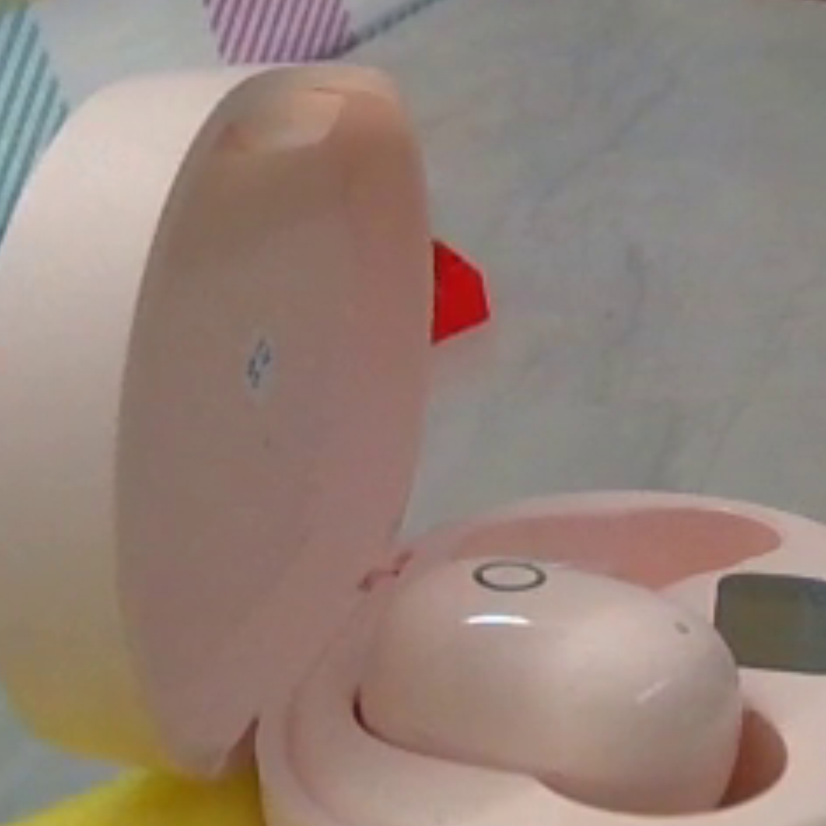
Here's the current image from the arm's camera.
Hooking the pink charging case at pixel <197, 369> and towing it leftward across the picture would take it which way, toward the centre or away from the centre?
away from the centre
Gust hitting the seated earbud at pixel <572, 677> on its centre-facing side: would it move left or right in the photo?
right
